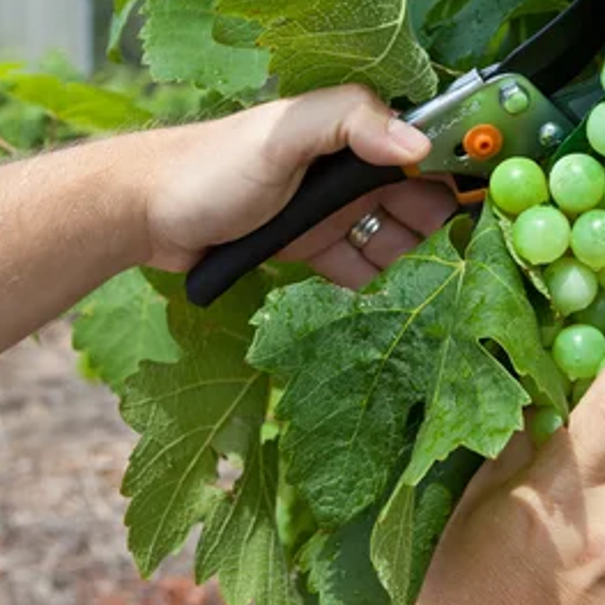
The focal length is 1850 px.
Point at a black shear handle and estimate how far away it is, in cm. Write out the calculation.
Location: (288, 221)
Opposite edges: (189, 293), (396, 166)
Span in pixels = √((396 − 189)² + (293 − 166)²) = 243 px
Real span ≈ 9.7 cm
Distance = focal length × real span / span in pixels = 1850 × 9.7 / 243 = 73.8 cm
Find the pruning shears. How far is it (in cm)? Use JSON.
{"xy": [454, 129], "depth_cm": 69.6}
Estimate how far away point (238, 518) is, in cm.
78.5
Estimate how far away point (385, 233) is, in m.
0.808
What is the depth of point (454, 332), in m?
0.657
